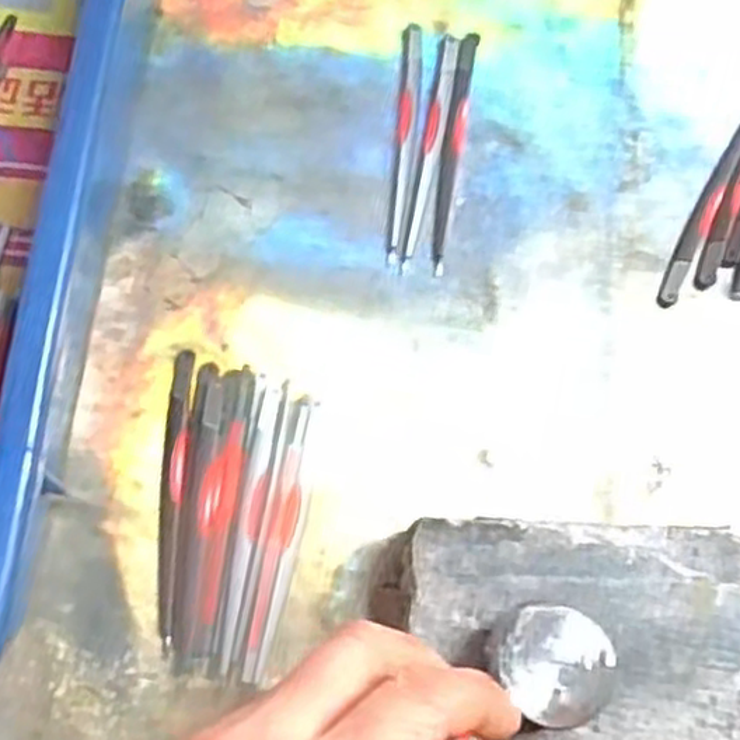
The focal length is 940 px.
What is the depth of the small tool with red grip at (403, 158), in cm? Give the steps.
Edges: (414, 24), (394, 264)
Physical size across the line of sight ≈ 9.9 cm
Size in the image = √((414 - 394)² + (264 - 24)²) = 241 px
Distance from the camera = focal length × physical size / size in the image = 940 × 9.9 / 241 = 38.6 cm
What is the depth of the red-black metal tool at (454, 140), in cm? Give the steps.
Edges: (473, 33), (433, 271)
Physical size across the line of sight ≈ 9.9 cm
Size in the image = √((473 - 433)² + (271 - 33)²) = 241 px
Distance from the camera = focal length × physical size / size in the image = 940 × 9.9 / 241 = 38.6 cm
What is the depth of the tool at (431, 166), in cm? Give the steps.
Edges: (449, 36), (407, 265)
Physical size across the line of sight ≈ 9.5 cm
Size in the image = √((449 - 407)² + (265 - 36)²) = 233 px
Distance from the camera = focal length × physical size / size in the image = 940 × 9.5 / 233 = 38.3 cm
